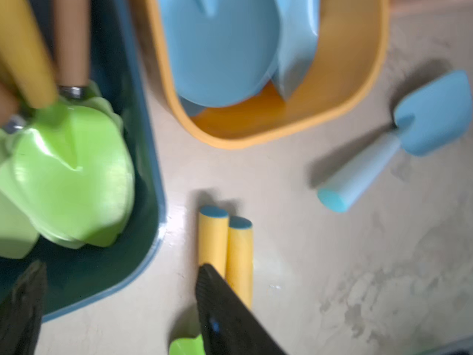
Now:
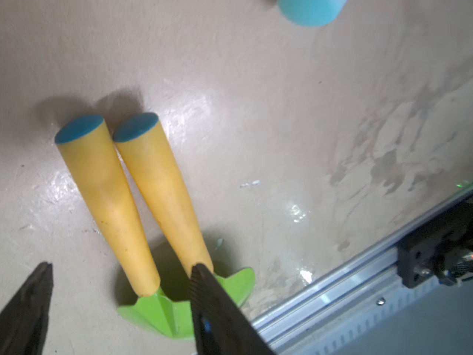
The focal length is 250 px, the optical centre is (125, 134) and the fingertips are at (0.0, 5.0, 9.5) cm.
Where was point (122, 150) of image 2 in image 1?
[231, 232]
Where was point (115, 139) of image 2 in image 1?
[229, 226]
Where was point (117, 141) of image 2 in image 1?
[230, 227]
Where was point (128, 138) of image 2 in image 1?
[235, 227]
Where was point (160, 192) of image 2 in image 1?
[241, 263]
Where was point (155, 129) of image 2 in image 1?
[249, 229]
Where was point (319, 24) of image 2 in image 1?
[335, 210]
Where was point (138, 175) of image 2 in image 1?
[234, 249]
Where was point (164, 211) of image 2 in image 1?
[238, 276]
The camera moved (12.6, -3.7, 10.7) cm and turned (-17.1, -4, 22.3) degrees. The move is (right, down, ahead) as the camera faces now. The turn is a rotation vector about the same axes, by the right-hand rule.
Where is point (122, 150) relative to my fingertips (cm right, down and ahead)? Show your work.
Same point in image 1: (231, 232)
Lens distortion: small
Corrected for the turn = (231, 232) rotated by (17.1, 4, -22.3) degrees = (262, 107)
Parallax in x = 262 − 122 = 140 px
Pixels from centre = 262 − 125 = 137 px
Depth = (focal length × move right − pixels from centre × move ahead) / parallax = (250 × 12.6 − 137 × 10.7) / 140 = (3150 − 1465.9) / 140 = 1684.1 / 140 = 12.0 cm
Right of the camera = (x − centre x) × depth / focal length = (122 − 125) × 12.0 / 250 = -0.1 cm
Down from the camera = (y − centre y) × depth / focal length = (150 − 134) × 12.0 / 250 = 0.8 cm
Offset = (right, down, depth) − fingertips = (-0.1, 0.8, 12.0) − (0.0, 5.0, 9.5) = (-0.1, -4.2, 2.5) cm
If I closed now, would that point be between the fingertips? no
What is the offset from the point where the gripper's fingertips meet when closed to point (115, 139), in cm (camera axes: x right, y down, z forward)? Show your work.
Same point in image 1: (229, 226)
Lens distortion: small
Corrected for the turn = (229, 226) rotated by (17.1, 4, -22.3) degrees = (258, 103)
Parallax in x = 258 − 115 = 143 px
Pixels from centre = 258 − 125 = 133 px
Depth = (focal length × move right − pixels from centre × move ahead) / parallax = (250 × 12.6 − 133 × 10.7) / 143 = (3150 − 1423.1) / 143 = 1726.9 / 143 = 12.1 cm
Right of the camera = (x − centre x) × depth / focal length = (115 − 125) × 12.1 / 250 = -0.5 cm
Down from the camera = (y − centre y) × depth / focal length = (139 − 134) × 12.1 / 250 = 0.2 cm
Offset = (right, down, depth) − fingertips = (-0.5, 0.2, 12.1) − (0.0, 5.0, 9.5) = (-0.5, -4.8, 2.6) cm
If I closed now, would that point be between the fingertips? no
